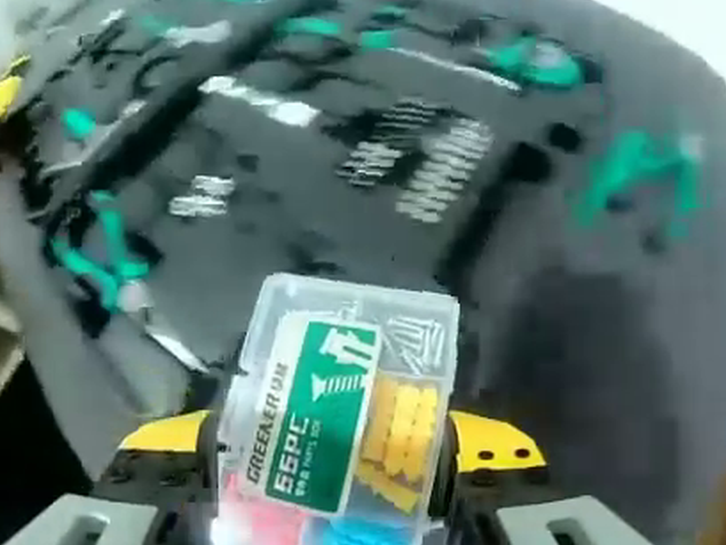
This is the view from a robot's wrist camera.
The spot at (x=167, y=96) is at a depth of 24.5 centimetres.
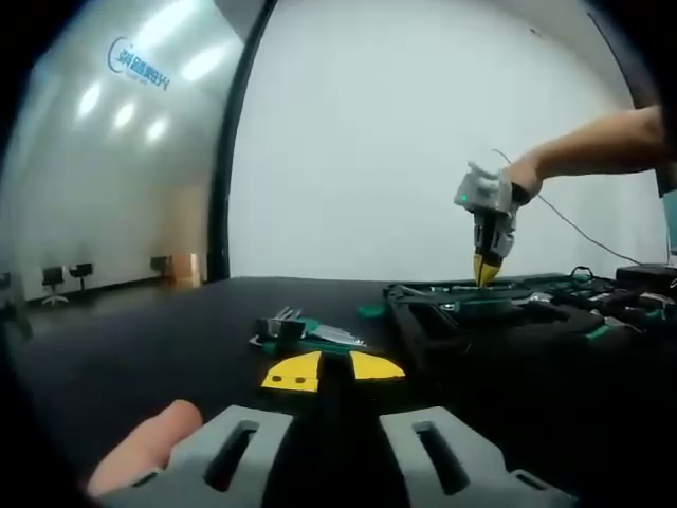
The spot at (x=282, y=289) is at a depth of 49.1 centimetres.
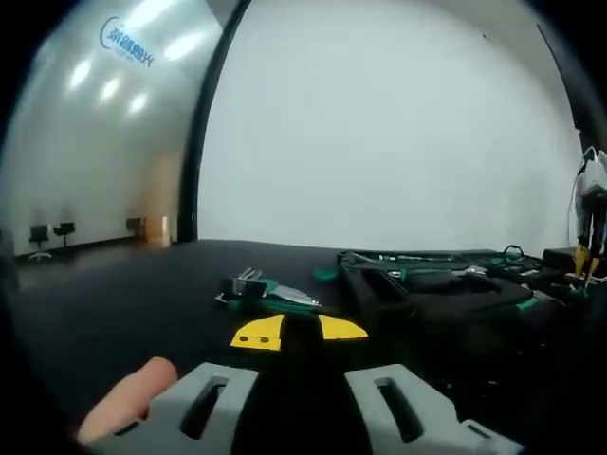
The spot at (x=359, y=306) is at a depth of 14.2 centimetres.
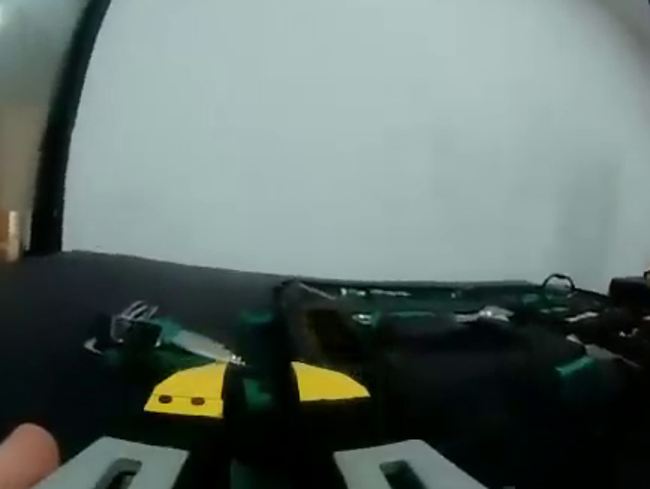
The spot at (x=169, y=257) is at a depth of 59.0 centimetres.
